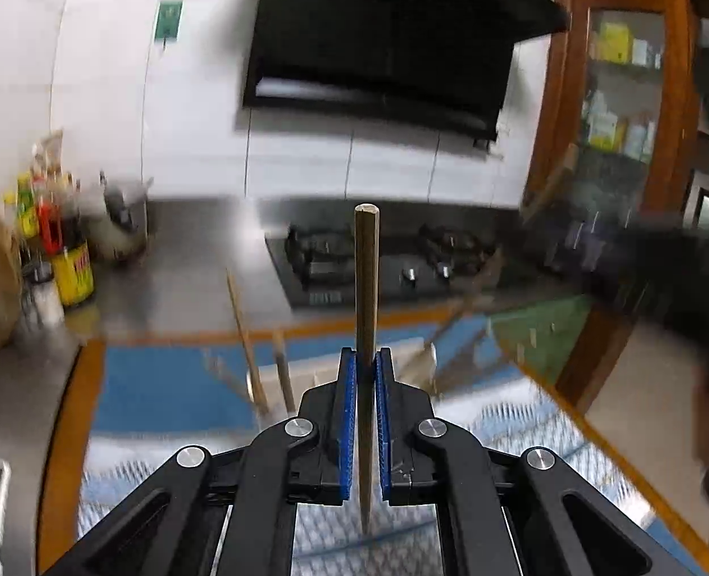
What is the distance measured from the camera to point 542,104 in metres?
1.215

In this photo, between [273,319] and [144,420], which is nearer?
[144,420]

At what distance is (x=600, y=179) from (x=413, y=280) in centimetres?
97.2

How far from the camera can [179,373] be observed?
45.6cm

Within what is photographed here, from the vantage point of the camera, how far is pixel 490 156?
1261 mm

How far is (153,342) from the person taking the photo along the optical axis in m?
0.540

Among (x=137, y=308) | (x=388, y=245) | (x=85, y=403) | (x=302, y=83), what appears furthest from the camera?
(x=388, y=245)

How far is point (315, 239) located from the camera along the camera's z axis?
0.931 m

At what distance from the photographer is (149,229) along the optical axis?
0.920m

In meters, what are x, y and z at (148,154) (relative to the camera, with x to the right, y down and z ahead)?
(-0.604, -0.376, 0.838)

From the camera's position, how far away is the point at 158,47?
692mm

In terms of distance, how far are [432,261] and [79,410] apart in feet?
3.114

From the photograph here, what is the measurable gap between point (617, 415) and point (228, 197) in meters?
1.867

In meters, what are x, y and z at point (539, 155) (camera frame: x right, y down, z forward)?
(0.808, -0.573, 1.304)

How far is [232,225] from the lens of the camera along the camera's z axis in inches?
40.17

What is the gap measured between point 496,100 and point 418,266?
69.0cm

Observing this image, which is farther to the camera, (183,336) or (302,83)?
(302,83)

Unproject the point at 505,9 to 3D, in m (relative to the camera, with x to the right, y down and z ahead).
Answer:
(0.448, -0.828, 0.730)

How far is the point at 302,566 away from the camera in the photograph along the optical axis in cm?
25.9

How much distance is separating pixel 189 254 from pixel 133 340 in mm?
386

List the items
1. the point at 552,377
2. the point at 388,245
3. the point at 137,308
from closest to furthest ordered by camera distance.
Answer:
the point at 137,308 → the point at 388,245 → the point at 552,377

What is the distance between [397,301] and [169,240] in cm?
67.2

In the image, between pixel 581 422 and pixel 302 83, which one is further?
pixel 302 83
